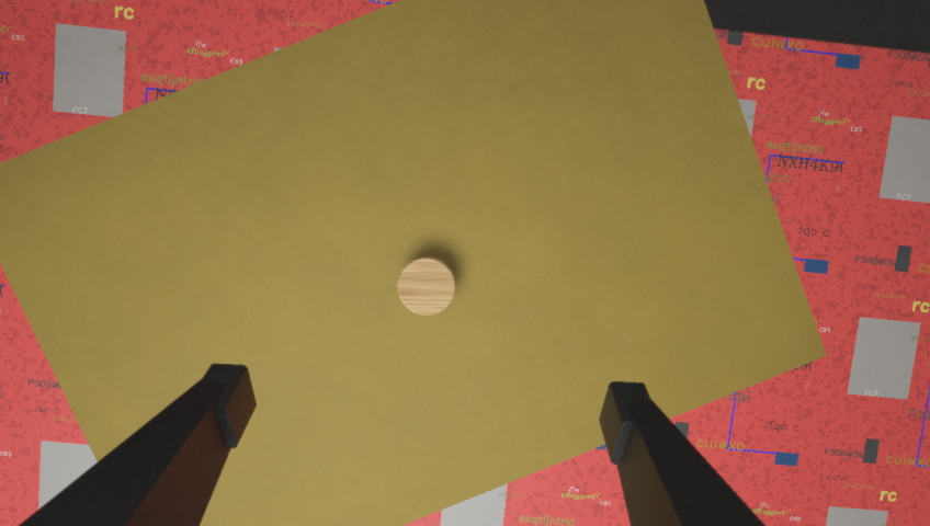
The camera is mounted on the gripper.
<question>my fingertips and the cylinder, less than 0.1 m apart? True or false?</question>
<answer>False</answer>
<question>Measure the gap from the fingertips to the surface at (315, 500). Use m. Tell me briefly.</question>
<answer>Around 0.383 m, I'd say.</answer>
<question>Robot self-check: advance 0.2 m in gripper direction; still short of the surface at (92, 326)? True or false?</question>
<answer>True</answer>
